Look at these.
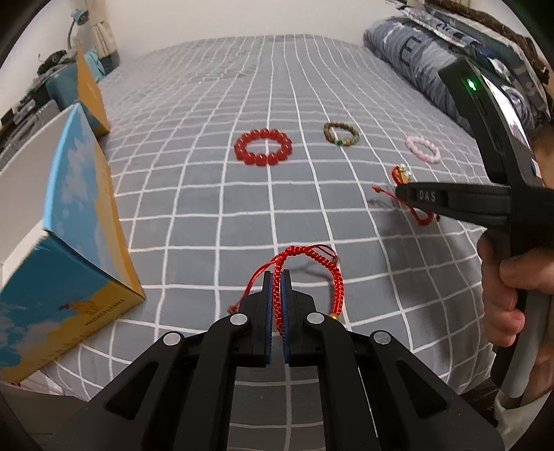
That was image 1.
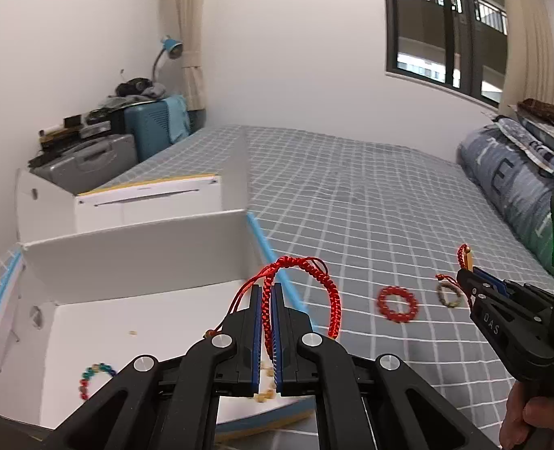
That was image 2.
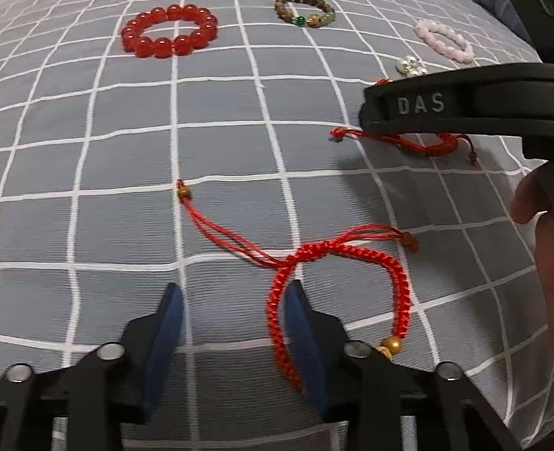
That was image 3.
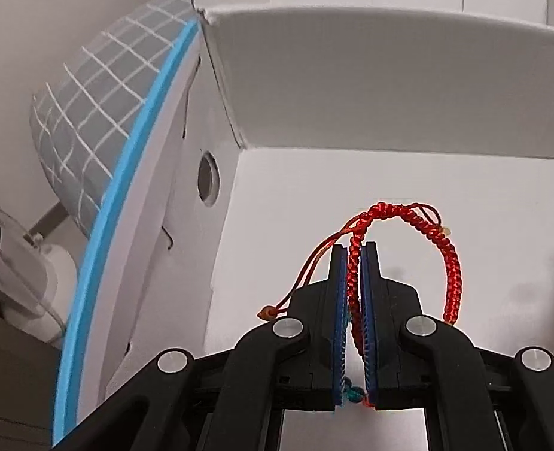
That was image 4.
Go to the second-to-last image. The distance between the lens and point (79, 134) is 141mm.
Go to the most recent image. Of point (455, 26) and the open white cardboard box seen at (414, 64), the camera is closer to point (455, 26).
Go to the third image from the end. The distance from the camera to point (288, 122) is 1217mm.
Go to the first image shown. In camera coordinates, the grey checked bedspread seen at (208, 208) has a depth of 200mm.
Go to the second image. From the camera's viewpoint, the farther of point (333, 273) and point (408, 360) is point (333, 273).
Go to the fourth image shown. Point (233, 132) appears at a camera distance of 263mm.
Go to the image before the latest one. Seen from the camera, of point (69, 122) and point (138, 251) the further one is point (69, 122).
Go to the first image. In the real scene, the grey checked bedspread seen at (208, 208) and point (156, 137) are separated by 191mm, point to point.
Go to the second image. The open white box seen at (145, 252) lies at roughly 284mm from the camera.
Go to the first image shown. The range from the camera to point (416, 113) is 396mm.
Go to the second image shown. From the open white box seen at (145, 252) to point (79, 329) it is 158mm.
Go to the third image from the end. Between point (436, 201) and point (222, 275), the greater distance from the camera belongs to point (436, 201).
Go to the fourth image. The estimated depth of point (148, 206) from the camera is 150mm.
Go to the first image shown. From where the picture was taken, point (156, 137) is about 278mm away.
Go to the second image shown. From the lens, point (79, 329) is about 242mm away.
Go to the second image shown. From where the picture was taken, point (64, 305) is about 266mm away.
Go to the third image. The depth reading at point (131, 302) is 107mm.
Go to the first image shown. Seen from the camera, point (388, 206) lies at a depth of 208mm.
